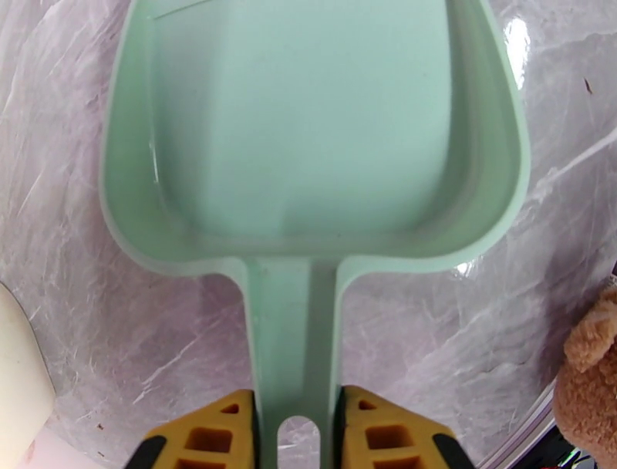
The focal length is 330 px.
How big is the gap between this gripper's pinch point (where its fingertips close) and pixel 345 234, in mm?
57

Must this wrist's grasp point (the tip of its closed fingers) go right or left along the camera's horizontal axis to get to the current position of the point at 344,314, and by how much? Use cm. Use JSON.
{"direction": "right", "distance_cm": 1.8}

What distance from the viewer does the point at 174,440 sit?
60 millimetres

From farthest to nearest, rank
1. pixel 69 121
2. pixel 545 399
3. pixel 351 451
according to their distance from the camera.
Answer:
pixel 545 399, pixel 69 121, pixel 351 451

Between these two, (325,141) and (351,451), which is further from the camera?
(325,141)

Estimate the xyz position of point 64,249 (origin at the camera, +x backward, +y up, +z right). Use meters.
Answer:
(-0.167, -0.005, -0.154)

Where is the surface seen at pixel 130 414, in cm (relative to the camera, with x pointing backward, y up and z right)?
(-22.4, -15.3, -15.0)

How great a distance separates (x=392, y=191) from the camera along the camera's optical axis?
4.24 inches

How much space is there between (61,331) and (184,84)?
222 mm

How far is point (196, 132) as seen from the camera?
116 millimetres

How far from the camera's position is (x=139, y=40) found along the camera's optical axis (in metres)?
0.106

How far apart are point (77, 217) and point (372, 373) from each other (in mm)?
190

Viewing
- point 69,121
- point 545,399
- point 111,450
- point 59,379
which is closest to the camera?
point 69,121

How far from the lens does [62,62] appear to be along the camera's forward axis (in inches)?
4.82

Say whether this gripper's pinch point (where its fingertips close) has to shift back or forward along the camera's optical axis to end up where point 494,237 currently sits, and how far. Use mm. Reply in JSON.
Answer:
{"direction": "back", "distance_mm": 18}

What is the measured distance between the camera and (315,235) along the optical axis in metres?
0.113

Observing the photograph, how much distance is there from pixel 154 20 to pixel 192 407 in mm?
236

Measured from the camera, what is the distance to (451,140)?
102mm

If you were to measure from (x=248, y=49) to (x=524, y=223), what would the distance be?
13.9 cm

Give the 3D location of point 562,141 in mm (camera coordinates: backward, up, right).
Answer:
(-102, 46, 120)

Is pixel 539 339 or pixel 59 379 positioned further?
pixel 59 379

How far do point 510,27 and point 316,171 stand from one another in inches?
4.34

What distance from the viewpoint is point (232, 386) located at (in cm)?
18.1

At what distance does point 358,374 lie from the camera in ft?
0.533

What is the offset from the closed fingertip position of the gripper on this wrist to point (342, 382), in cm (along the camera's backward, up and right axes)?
(-7.6, -3.0, 2.1)

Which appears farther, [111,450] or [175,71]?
[111,450]

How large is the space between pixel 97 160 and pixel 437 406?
24.0 cm
